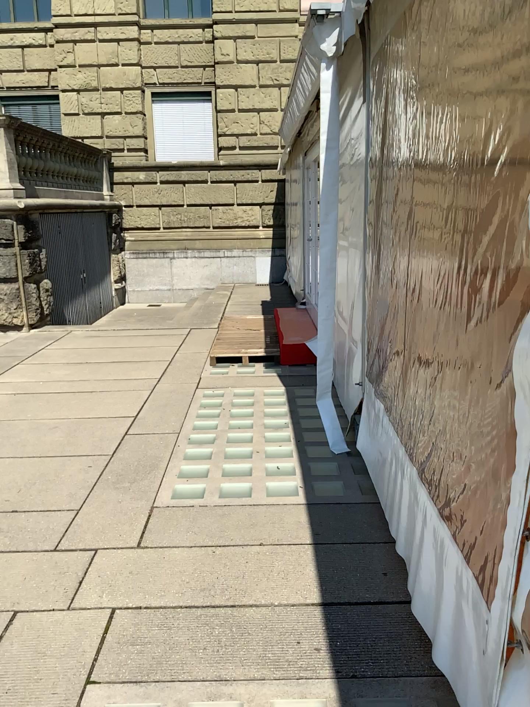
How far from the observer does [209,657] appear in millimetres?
2104

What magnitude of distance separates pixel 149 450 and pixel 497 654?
2955 mm

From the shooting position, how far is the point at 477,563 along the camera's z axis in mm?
2031

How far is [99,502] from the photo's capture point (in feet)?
10.8

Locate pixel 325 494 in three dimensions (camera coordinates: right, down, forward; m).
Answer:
(0.35, 0.85, 3.36)

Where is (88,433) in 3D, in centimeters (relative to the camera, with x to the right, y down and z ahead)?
(-130, 65, 434)

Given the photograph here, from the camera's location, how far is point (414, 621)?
7.49ft

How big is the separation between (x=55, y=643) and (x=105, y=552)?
62cm

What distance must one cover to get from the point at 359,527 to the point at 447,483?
1040 millimetres

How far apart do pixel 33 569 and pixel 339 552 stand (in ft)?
4.64

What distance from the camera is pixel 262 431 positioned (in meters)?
4.40

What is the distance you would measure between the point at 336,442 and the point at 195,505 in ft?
4.03

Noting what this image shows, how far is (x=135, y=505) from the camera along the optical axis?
128 inches

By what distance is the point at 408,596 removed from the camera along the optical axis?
2424 mm

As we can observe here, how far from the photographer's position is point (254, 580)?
2.55 m

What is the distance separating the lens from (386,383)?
313 cm

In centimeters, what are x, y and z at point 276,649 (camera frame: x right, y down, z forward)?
(4, 111, 215)

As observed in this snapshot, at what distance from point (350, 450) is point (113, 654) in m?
2.17
